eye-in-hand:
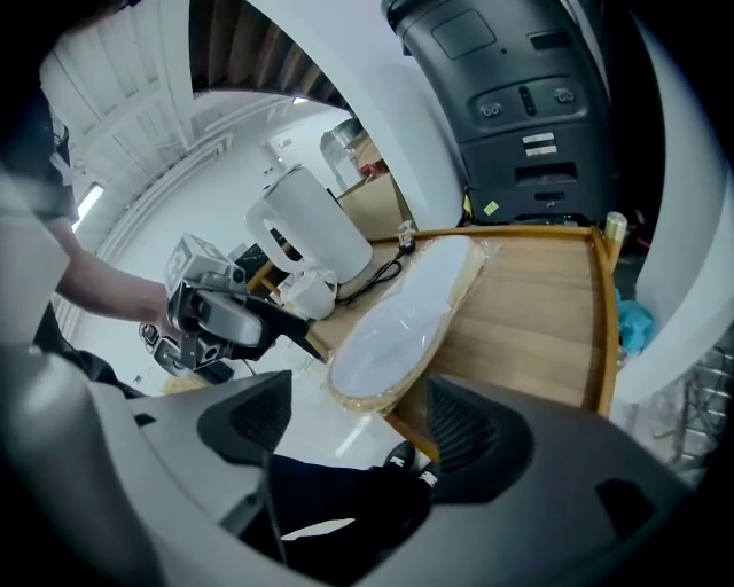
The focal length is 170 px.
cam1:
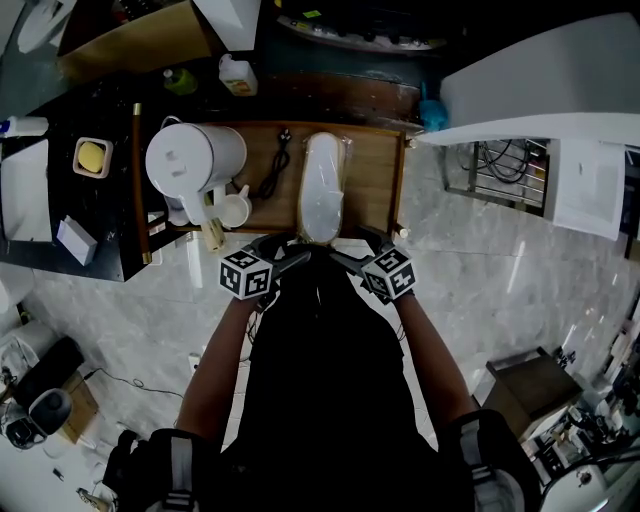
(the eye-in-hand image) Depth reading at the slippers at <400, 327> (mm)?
173
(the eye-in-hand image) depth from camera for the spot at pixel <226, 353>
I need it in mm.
162
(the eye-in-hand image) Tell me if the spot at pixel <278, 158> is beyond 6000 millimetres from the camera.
nope
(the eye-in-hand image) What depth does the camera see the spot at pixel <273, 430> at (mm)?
63
